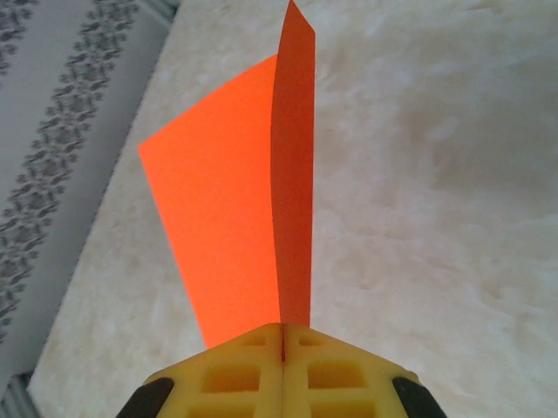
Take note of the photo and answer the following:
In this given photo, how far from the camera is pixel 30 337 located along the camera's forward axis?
59.9 cm

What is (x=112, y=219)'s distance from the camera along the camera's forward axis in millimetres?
533

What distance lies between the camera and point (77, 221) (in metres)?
0.62

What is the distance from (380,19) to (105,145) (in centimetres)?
52.3

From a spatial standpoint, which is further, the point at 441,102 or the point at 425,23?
the point at 425,23

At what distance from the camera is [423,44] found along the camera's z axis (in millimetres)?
292

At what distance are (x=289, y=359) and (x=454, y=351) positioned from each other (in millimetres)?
194

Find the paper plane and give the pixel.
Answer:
(235, 192)

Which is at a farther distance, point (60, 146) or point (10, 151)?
point (60, 146)

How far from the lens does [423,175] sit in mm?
262

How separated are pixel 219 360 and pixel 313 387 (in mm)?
20

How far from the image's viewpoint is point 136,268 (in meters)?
0.46

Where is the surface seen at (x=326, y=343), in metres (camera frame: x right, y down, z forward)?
(0.011, 0.030, 0.078)

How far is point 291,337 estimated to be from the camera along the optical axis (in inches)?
3.19

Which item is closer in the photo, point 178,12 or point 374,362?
point 374,362

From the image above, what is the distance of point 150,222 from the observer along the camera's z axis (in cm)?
46.9

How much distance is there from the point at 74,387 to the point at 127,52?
563mm

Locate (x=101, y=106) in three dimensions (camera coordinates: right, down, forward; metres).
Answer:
(-0.322, -0.192, 0.616)
